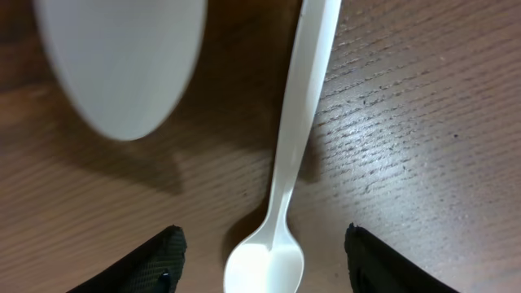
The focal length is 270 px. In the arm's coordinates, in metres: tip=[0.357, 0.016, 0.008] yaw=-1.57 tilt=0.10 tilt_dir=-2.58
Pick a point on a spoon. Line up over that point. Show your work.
Spoon: at (264, 264)
Going straight down, the gripper lands at: (258, 203)
Error right in the image ≈ 0.002 m
Error up in the image ≈ -0.027 m
Image right, in the arm's axes = (cos(yaw), sin(yaw)) = (cos(-1.57), sin(-1.57)) = (0.001, -1.000)
Image up, in the arm's axes = (-sin(yaw), cos(yaw)) = (1.000, 0.001)
Move = error right × image right + error up × image up = 0.002 × (0.001, -1.000) + (-0.027) × (1.000, 0.001) = (-0.027, -0.002) m
Goal = tip + move = (0.357, 0.016) + (-0.027, -0.002) = (0.330, 0.014) m
Distance to move = √((-0.027)² + (-0.002)²) = 0.027 m
Lined up before moving (within 0.02 m)? 0.027 ≥ 0.02, so no
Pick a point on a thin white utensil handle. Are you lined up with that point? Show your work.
Thin white utensil handle: at (319, 11)
Going straight down, the gripper lands at: (258, 203)
Error right in the image ≈ 0.016 m
Error up in the image ≈ 0.073 m
Image right, in the arm's axes = (cos(yaw), sin(yaw)) = (cos(-1.57), sin(-1.57)) = (0.001, -1.000)
Image up, in the arm's axes = (-sin(yaw), cos(yaw)) = (1.000, 0.001)
Move = error right × image right + error up × image up = 0.016 × (0.001, -1.000) + 0.073 × (1.000, 0.001) = (0.073, -0.016) m
Goal = tip + move = (0.357, 0.016) + (0.073, -0.016) = (0.430, 0.000) m
Distance to move = √(0.073² + (-0.016)²) = 0.075 m
Lined up (within 0.02 m)? 0.075 ≥ 0.02, so no
